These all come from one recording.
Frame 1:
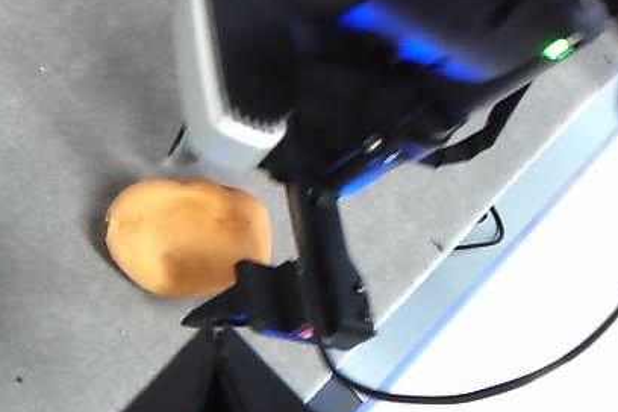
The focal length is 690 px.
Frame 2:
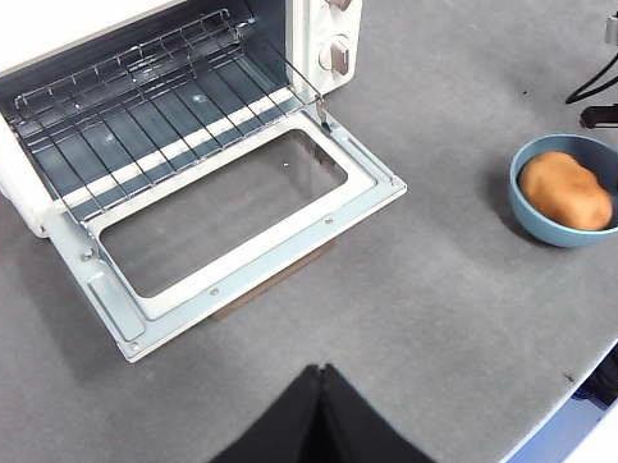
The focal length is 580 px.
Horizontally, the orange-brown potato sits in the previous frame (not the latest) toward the left.
